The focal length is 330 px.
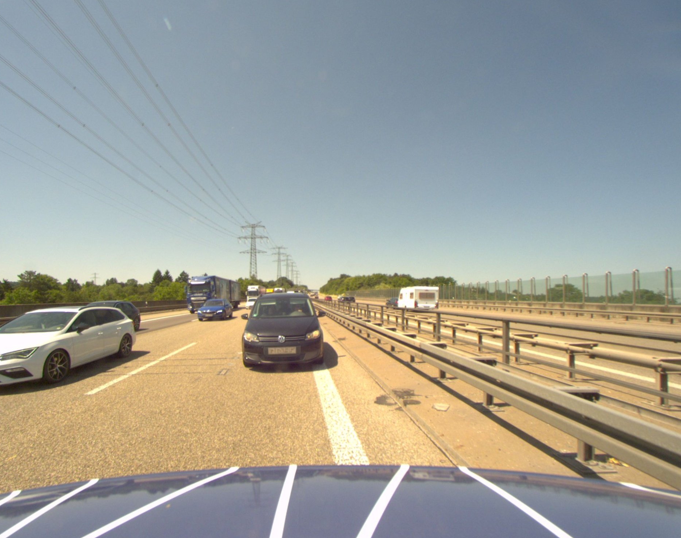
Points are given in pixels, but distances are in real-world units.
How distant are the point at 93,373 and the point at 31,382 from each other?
1.99 metres

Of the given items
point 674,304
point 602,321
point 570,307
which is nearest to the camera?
point 674,304

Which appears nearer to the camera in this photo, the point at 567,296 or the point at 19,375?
the point at 19,375

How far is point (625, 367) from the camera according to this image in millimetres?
5334

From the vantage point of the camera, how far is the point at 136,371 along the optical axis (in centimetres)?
697

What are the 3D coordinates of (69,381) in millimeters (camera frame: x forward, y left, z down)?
(6022, 5741, 2330)

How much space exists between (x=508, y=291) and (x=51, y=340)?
138ft

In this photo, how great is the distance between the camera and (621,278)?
2796 cm

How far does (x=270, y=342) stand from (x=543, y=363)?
6.48m

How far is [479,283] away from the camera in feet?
152

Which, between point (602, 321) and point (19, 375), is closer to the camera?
point (19, 375)

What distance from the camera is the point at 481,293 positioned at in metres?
46.0

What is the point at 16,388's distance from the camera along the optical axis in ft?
15.3

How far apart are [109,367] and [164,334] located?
7.19 meters

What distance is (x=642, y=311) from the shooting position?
25760 mm

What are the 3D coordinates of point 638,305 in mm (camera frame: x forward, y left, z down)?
(26178, -20175, 2727)

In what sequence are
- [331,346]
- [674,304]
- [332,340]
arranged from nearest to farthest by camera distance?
[331,346] < [332,340] < [674,304]

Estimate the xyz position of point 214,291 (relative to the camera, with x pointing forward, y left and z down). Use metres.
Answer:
(33.11, 13.47, 2.39)

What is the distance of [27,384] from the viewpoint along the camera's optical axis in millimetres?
4767

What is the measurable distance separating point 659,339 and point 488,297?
29.1 metres

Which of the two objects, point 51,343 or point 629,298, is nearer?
point 51,343

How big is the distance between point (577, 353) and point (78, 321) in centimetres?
978

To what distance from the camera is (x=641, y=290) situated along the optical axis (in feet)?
86.2
